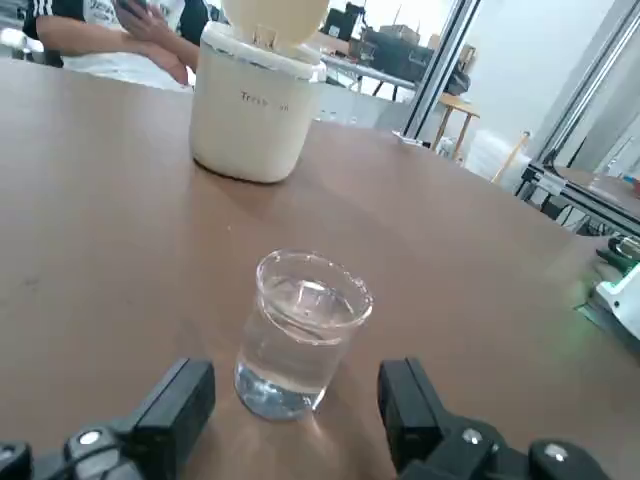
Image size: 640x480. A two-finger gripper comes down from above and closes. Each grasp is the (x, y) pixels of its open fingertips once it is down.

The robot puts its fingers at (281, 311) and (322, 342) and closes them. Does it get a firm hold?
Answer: No

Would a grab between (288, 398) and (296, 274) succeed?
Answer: Yes

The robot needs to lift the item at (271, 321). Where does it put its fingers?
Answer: [[229, 299], [370, 356]]

